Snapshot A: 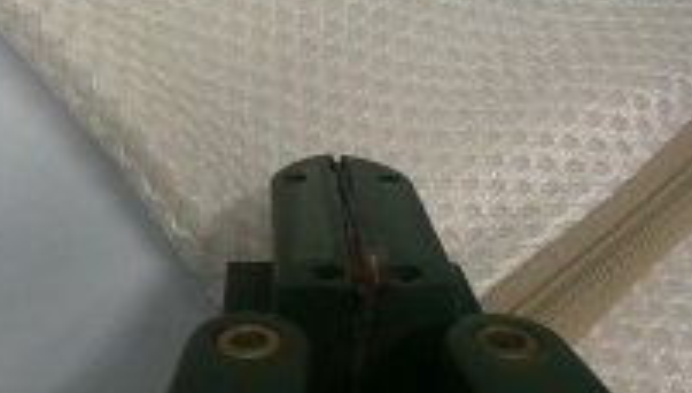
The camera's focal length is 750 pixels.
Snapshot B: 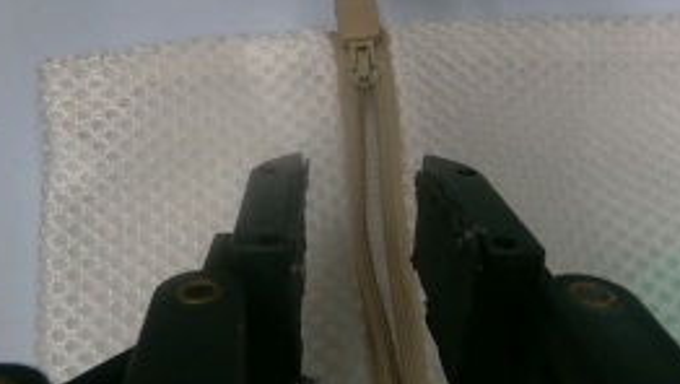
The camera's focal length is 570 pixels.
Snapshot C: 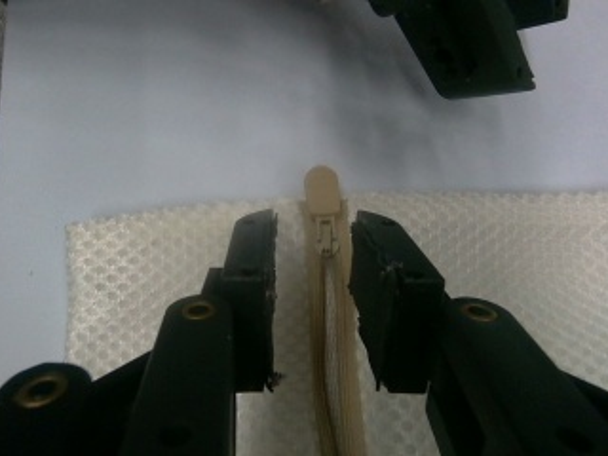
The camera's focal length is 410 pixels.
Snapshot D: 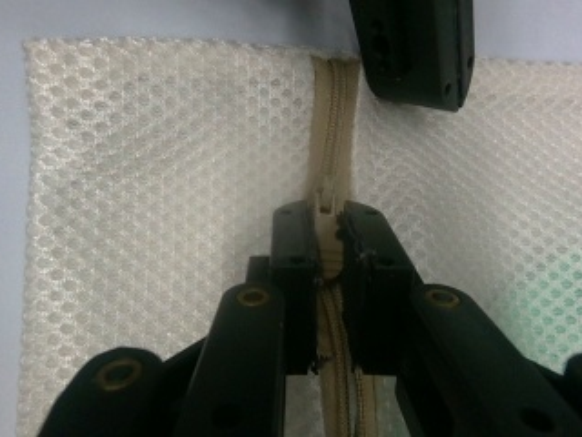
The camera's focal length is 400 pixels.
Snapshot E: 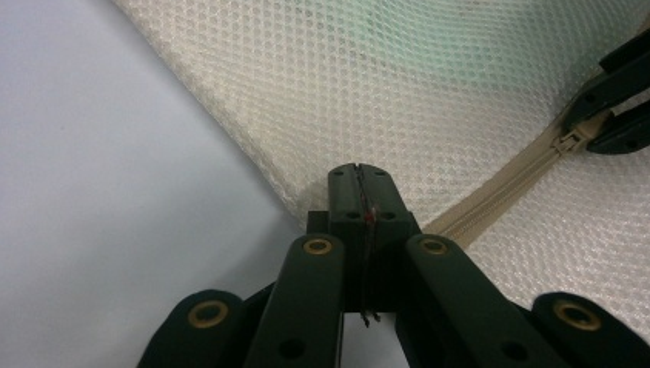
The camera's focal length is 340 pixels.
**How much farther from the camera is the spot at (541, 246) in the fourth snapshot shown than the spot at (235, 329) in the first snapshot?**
5.4 cm

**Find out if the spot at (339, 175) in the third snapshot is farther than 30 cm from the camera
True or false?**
False

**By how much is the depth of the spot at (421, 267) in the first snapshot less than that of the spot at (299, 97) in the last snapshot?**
4.9 cm

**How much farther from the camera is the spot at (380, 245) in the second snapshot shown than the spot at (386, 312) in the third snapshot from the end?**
6.2 cm

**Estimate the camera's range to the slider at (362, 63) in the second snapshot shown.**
14.4 cm

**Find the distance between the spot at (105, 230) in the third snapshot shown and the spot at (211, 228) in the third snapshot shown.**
3.3 cm

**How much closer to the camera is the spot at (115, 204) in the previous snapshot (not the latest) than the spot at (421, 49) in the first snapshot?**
2.8 cm

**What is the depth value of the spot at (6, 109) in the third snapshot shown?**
13.8 cm

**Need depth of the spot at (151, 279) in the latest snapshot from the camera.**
10.0 cm

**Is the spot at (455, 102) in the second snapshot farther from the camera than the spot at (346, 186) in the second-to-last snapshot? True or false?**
True

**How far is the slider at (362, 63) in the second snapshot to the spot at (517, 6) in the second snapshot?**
5.3 cm

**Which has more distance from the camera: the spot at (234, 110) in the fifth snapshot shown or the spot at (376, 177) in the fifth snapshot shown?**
The spot at (234, 110) in the fifth snapshot shown

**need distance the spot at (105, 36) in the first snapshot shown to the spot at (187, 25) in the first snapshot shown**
1.4 cm

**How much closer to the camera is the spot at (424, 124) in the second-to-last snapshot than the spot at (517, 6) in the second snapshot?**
3.8 cm

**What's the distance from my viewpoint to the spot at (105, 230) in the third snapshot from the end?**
12.6 cm

